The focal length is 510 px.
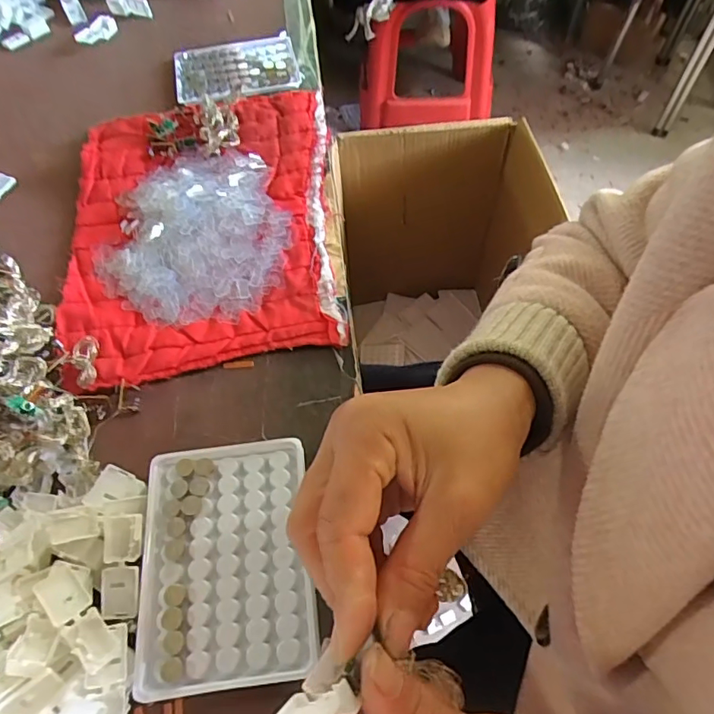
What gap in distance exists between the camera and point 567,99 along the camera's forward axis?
1663 mm

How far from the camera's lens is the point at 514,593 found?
351 millimetres

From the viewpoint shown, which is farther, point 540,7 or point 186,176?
point 540,7

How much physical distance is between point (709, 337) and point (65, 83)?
0.69 metres

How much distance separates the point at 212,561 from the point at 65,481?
11.9cm

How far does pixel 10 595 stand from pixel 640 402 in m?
0.32

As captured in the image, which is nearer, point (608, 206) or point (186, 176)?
point (608, 206)

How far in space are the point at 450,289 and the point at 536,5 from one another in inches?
53.12

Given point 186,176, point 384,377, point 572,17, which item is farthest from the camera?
point 572,17

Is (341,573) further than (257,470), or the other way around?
(257,470)

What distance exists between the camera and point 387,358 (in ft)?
3.59

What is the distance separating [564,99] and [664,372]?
1.78m

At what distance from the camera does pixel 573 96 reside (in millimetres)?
1675

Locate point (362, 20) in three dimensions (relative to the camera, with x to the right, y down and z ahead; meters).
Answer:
(0.014, -0.823, 1.254)

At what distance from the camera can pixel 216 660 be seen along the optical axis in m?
0.27

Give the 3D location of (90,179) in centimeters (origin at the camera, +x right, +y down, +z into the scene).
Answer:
(-24.6, -16.3, 47.1)

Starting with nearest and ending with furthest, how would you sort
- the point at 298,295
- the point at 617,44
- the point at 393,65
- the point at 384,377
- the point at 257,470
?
the point at 257,470
the point at 298,295
the point at 384,377
the point at 393,65
the point at 617,44

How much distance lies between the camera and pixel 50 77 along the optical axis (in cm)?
60.0

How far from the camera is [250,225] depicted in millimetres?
433

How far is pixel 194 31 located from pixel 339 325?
51.3cm

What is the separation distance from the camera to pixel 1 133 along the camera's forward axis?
0.54 meters

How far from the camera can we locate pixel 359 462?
189 mm

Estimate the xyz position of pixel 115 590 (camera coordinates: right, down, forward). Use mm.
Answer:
(-136, 131, 288)
